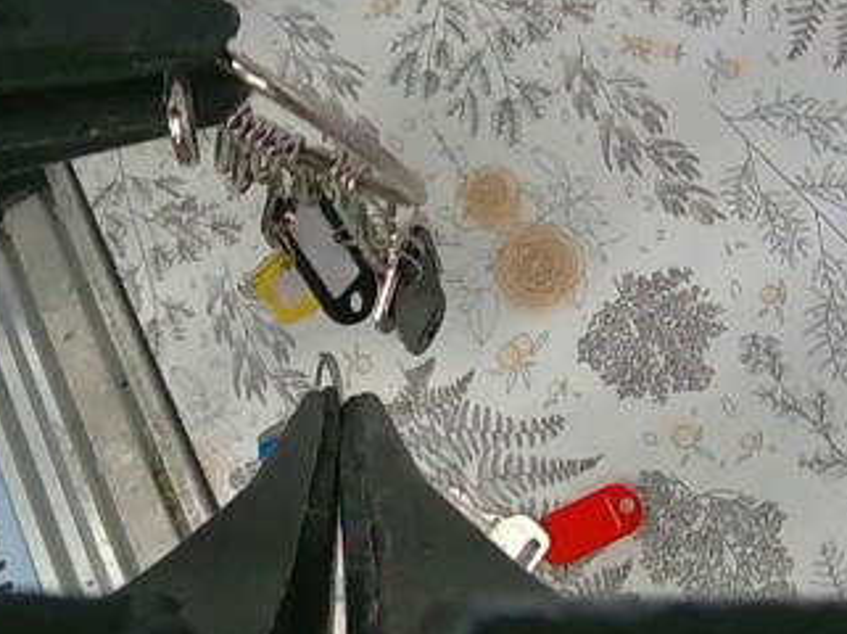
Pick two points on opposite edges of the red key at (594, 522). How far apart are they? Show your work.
Actual span: about 4.2 cm
Opposite edges: (551, 544), (640, 499)
Apparent span = sqrt((640 - 551)^2 + (544 - 499)^2) = 100 px
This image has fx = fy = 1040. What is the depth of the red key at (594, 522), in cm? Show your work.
Distance = focal length * actual span / apparent span = 1040 * 4.2 / 100 = 43.7 cm
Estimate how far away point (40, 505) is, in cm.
50.0
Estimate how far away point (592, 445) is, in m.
0.444
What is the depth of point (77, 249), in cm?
53.4
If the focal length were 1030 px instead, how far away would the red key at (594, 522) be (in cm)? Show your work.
Distance = focal length * actual span / apparent span = 1030 * 4.2 / 100 = 43.3 cm
